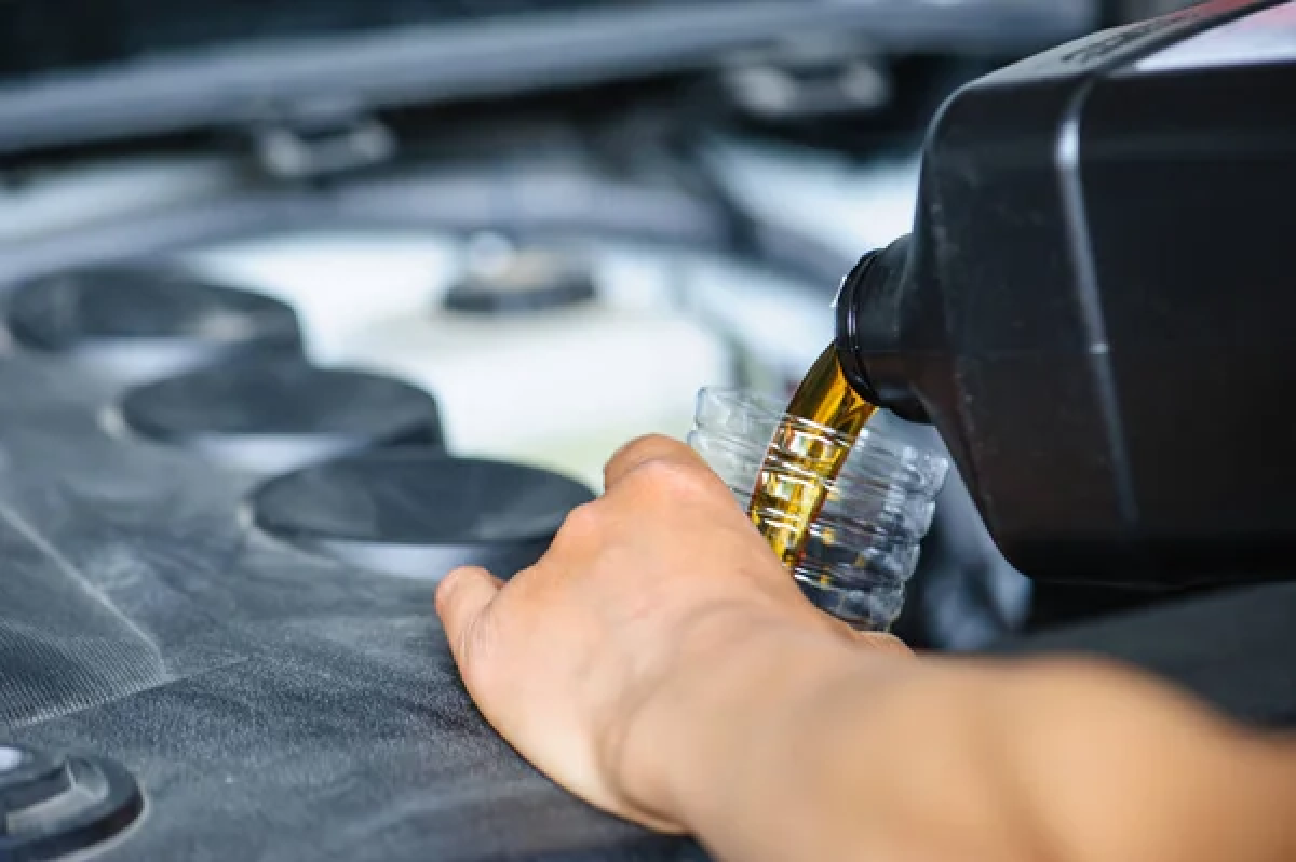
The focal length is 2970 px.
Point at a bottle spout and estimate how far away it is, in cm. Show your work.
Location: (878, 331)
Edge pixels: (873, 251), (884, 409)
Size in pixels = √((884 − 873)² + (409 − 251)²) = 158 px
True size ≈ 4.2 cm
Distance from the camera = focal length × true size ÷ size in pixels = 2970 × 4.2 ÷ 158 = 78.9 cm
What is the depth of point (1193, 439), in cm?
74.0
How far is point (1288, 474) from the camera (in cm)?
73.8
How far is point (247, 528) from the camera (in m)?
0.987
